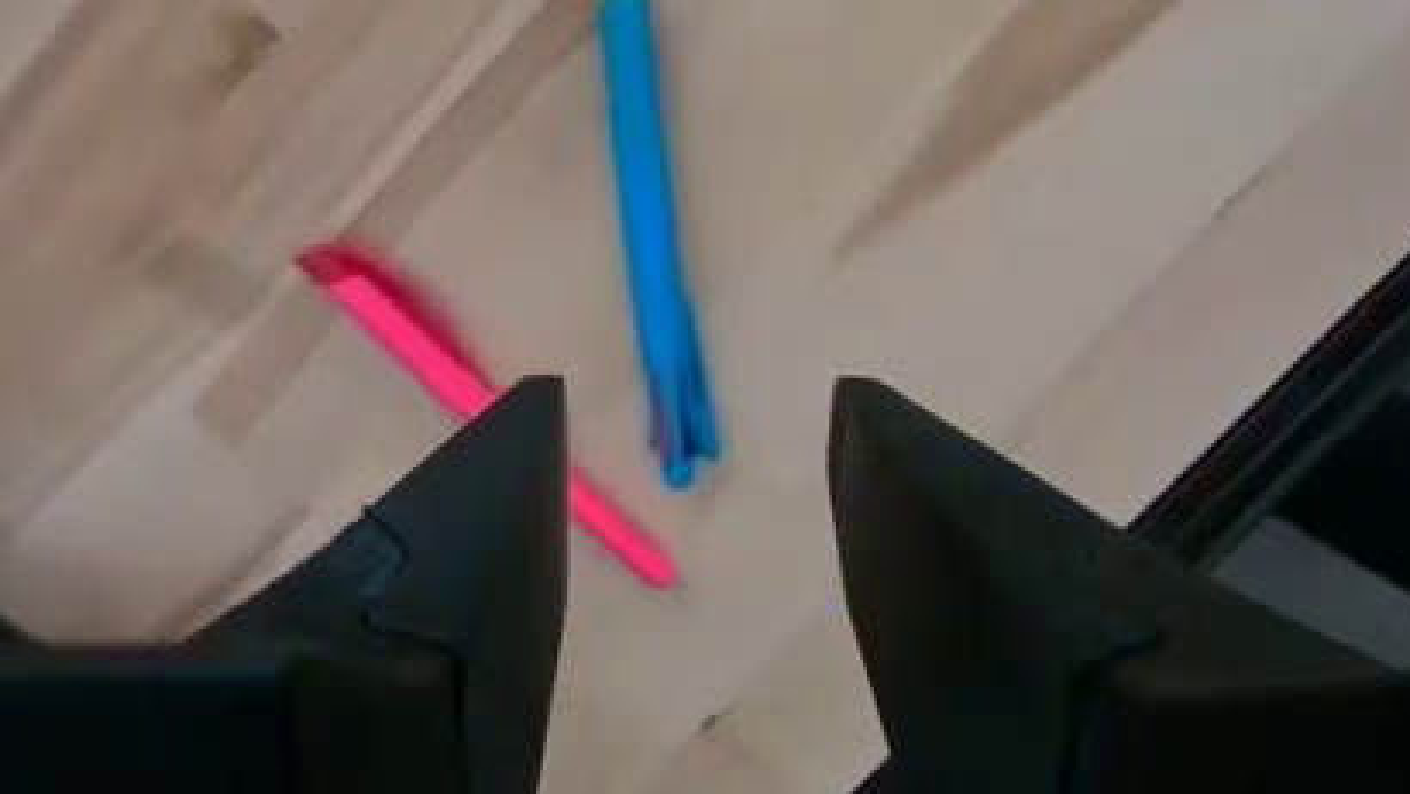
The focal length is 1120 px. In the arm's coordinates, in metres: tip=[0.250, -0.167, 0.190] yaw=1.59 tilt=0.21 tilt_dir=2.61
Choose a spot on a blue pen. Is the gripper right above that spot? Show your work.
Blue pen: pixel (651, 235)
Where the gripper would land: (575, 194)
Error right in the picture ≈ 0.019 m
Error up in the picture ≈ -0.010 m
Picture right, in the arm's axes = (cos(yaw), sin(yaw)) = (cos(1.59), sin(1.59)) = (-0.019, 1.000)
Picture up, in the arm's axes = (-sin(yaw), cos(yaw)) = (-1.000, -0.019)
Move = error right × picture right + error up × picture up = 0.019 × (-0.019, 1.000) + (-0.010) × (-1.000, -0.019) = (0.010, 0.019) m
New position = tip + move = (0.250, -0.167) + (0.010, 0.019) = (0.260, -0.148) m
Distance to move = √(0.010² + 0.019²) = 0.021 m
Lined up (within 0.02 m)? 0.021 ≥ 0.02, so no
